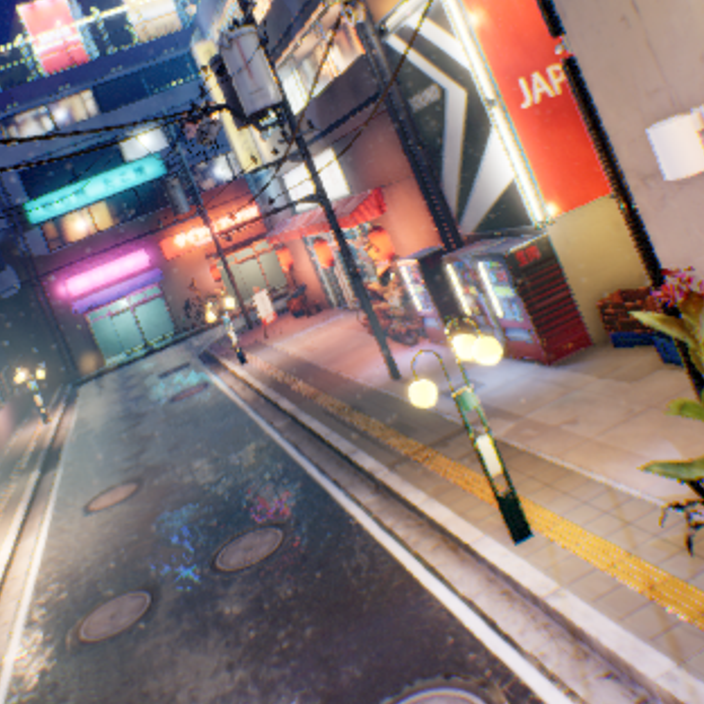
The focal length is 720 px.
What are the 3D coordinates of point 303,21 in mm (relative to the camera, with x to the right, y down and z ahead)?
(-1238, -8602, 17630)

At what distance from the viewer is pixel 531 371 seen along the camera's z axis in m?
13.2

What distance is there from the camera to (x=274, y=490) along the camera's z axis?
1281cm

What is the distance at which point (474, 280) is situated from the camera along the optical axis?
1393cm

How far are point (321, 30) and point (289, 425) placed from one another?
10.8 m

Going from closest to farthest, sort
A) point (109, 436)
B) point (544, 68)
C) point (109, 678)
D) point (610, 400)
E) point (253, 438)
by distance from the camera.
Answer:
point (109, 678) < point (610, 400) < point (544, 68) < point (253, 438) < point (109, 436)

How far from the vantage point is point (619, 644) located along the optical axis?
6559 millimetres

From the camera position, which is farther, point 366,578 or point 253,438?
point 253,438

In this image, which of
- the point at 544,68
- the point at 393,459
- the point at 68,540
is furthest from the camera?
the point at 68,540

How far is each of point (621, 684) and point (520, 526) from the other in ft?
6.80

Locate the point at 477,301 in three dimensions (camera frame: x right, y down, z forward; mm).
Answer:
(2388, -1124, 14964)

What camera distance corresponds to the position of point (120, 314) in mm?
40942

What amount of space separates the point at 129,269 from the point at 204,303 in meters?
4.46

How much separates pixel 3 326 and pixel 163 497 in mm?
28187

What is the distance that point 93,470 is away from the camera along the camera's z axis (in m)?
18.5

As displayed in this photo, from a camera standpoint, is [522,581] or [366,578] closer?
[522,581]

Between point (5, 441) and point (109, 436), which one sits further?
point (5, 441)

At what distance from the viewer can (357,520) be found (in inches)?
421

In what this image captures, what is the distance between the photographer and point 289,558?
10.3 meters

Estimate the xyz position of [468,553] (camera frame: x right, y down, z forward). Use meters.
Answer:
(1.19, 2.13, 8.86)

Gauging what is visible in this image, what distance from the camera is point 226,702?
25.8 ft

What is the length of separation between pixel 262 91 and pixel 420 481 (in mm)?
7663

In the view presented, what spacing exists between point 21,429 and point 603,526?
82.2 feet
